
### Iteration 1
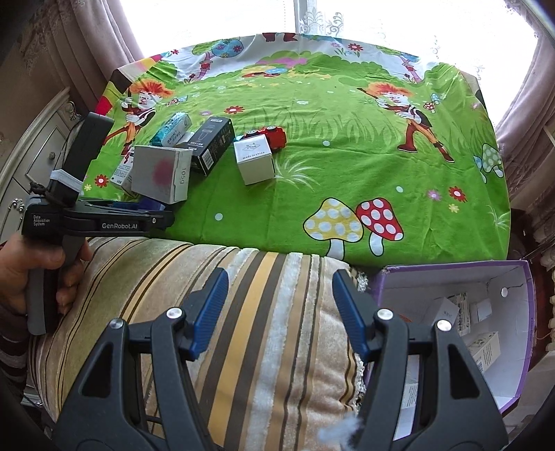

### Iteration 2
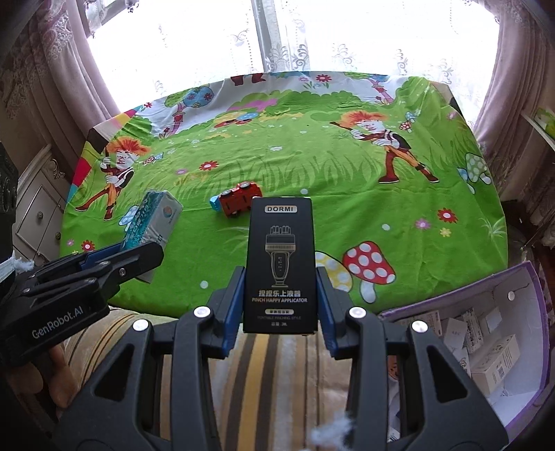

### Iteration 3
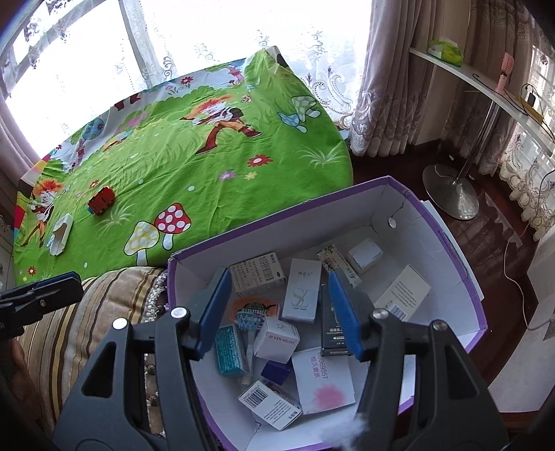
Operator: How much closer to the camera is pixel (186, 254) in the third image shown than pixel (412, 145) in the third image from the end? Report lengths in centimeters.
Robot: 6.0
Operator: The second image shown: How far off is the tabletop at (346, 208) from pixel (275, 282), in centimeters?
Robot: 18.9
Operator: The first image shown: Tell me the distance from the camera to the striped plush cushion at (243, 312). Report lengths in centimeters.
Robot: 12.8
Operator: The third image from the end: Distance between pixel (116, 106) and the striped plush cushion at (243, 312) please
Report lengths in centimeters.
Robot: 54.8
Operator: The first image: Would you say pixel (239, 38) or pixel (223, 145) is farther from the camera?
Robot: pixel (239, 38)
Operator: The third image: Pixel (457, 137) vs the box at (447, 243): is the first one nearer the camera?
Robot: No
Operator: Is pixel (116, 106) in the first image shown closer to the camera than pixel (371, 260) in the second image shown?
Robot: No
